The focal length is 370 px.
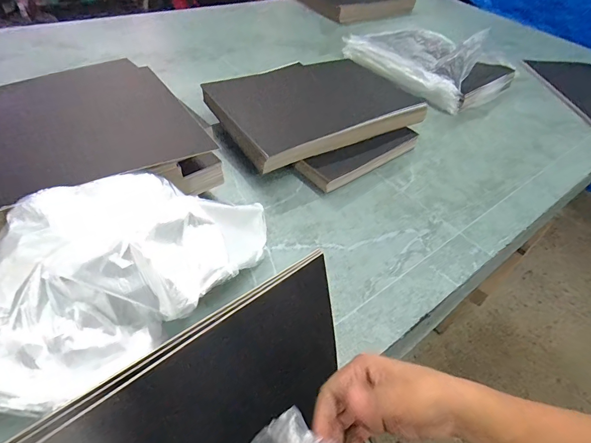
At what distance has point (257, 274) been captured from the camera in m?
0.510

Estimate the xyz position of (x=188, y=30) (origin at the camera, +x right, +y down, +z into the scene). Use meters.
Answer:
(-0.310, -0.558, 1.104)

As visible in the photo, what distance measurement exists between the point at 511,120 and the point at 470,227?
0.444 meters

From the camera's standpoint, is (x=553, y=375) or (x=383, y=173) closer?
(x=383, y=173)

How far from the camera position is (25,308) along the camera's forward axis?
368 mm

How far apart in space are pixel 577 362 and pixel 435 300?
60.31 inches

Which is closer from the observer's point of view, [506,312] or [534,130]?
[534,130]

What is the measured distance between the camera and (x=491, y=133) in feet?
2.644

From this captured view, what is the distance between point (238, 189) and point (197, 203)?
0.192m

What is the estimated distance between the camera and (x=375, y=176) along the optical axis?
67.4 centimetres

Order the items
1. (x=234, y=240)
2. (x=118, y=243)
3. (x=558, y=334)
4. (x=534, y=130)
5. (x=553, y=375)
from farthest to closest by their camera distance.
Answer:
(x=558, y=334) → (x=553, y=375) → (x=534, y=130) → (x=234, y=240) → (x=118, y=243)

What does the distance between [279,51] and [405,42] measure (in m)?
0.365

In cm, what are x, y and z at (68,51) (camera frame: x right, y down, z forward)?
(-57.8, -43.5, 99.3)

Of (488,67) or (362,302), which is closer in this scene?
(362,302)

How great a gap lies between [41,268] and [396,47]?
0.982 m

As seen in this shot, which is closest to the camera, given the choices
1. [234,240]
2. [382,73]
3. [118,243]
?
[118,243]

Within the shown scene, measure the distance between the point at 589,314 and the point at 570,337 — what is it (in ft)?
0.512

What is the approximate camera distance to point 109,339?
1.363 feet

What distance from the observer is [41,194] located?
0.384 metres

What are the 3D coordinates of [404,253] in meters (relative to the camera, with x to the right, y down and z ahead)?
(0.166, 0.048, 0.546)

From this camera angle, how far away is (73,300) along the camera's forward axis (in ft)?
1.279

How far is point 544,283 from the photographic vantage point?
1650 millimetres

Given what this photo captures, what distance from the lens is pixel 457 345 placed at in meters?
1.356
